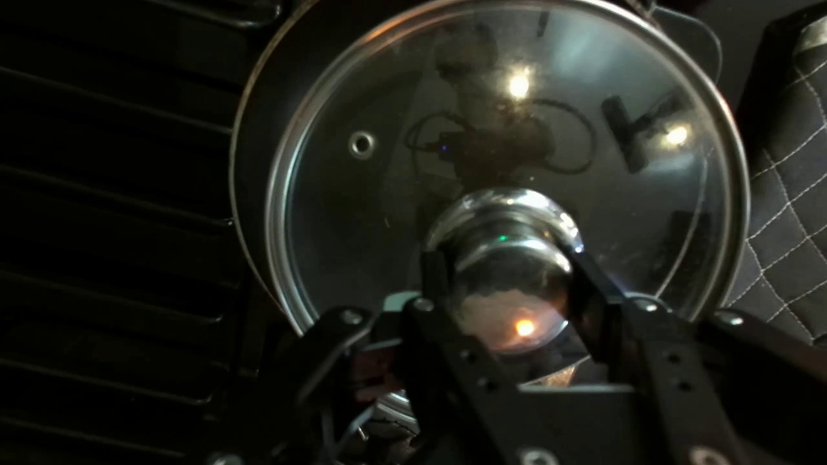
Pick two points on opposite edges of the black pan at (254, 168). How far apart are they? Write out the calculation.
Real size ≈ 19.8 cm
Edge pixels: (229, 169), (744, 151)
Apparent size = sqrt((744 - 229)^2 + (169 - 151)^2) = 515 px
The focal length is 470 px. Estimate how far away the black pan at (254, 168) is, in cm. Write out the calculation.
Depth = focal length * real size / apparent size = 470 * 19.8 / 515 = 18.1 cm
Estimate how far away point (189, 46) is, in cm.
22.8
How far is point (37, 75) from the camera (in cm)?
23.2
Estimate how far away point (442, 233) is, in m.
0.17
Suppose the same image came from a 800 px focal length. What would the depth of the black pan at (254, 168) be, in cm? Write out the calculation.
Depth = focal length * real size / apparent size = 800 * 19.8 / 515 = 30.8 cm
